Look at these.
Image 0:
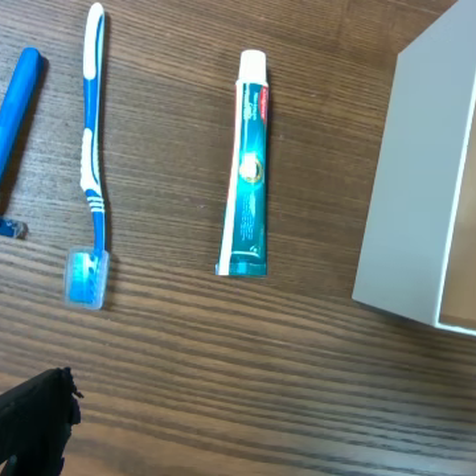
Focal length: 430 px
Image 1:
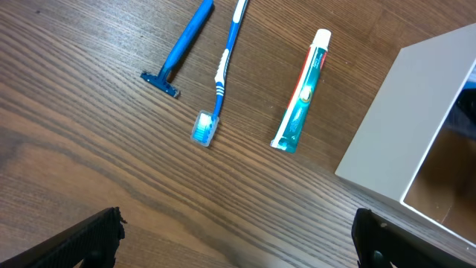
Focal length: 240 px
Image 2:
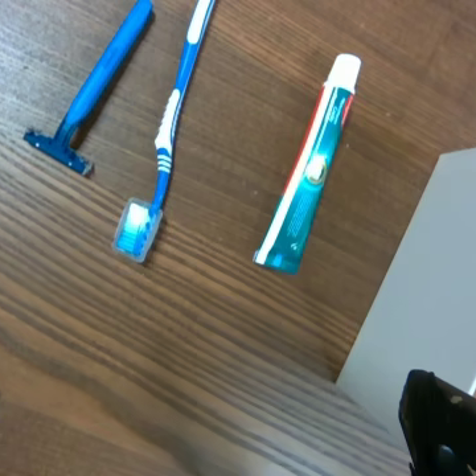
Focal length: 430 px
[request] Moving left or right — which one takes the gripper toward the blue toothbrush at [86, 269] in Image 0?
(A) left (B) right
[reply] (A)
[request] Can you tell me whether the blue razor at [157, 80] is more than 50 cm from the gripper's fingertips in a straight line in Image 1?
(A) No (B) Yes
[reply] (A)
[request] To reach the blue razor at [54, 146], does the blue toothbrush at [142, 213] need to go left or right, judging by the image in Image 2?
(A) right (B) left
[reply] (B)
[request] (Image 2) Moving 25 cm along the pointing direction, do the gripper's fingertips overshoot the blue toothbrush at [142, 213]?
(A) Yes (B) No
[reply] (A)
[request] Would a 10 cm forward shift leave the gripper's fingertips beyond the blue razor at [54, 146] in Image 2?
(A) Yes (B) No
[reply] (B)
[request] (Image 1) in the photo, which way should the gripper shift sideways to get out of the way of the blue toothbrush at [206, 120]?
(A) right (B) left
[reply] (A)
